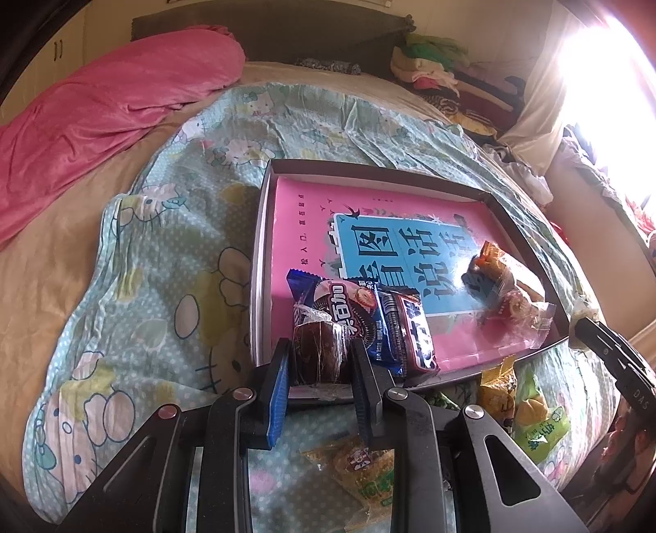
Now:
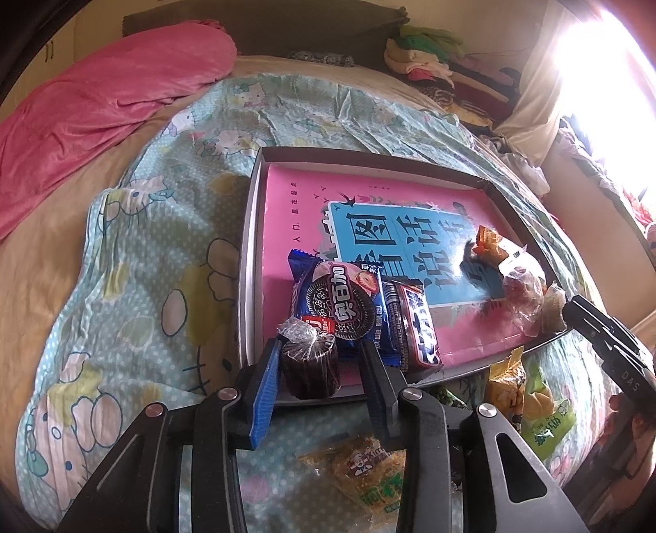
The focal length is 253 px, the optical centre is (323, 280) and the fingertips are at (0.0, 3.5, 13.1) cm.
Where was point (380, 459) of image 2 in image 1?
[378, 456]
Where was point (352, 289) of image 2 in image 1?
[351, 308]
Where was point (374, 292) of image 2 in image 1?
[372, 307]
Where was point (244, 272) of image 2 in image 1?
[255, 279]
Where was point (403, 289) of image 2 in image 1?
[400, 299]
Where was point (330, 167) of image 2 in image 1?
[336, 179]
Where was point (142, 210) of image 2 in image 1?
[156, 217]
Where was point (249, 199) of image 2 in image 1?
[259, 210]
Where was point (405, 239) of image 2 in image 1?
[407, 251]
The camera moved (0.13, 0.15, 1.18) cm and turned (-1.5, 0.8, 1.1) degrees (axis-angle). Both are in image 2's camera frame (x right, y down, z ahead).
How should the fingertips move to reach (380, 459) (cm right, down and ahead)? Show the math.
Same point in image 1: (378, 456)
Lens distortion: too large to triangulate
Estimated depth ≈ 9.5 cm
Right of the camera ≈ 2.7 cm
Down from the camera ≈ 8.4 cm
Offset = (right, down, depth) - fingertips = (2.7, 8.4, 9.5) - (0.0, 3.5, 13.1) = (2.7, 4.9, -3.6) cm
Would the fingertips close on that exact spot? no
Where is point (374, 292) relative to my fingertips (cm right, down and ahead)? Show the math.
Same point in image 1: (372, 307)
Lens distortion: small
Without the rotation = (372, 307) rotated by (1.5, -0.8, -1.1) degrees = (369, 299)
Parallax in y = 299 - 292 = 7 px, too small to triangulate
Estimated depth ≈ 14.4 cm
Right of the camera = (x - centre x) × depth / focal length = (374 - 323) × 14.4 / 253 = 2.9 cm
Down from the camera = (y - centre y) × depth / focal length = (292 - 280) × 14.4 / 253 = 0.7 cm
Offset = (right, down, depth) - fingertips = (2.9, 0.7, 14.4) - (0.0, 3.5, 13.1) = (2.9, -2.8, 1.3) cm
Would the fingertips close on that exact spot? no
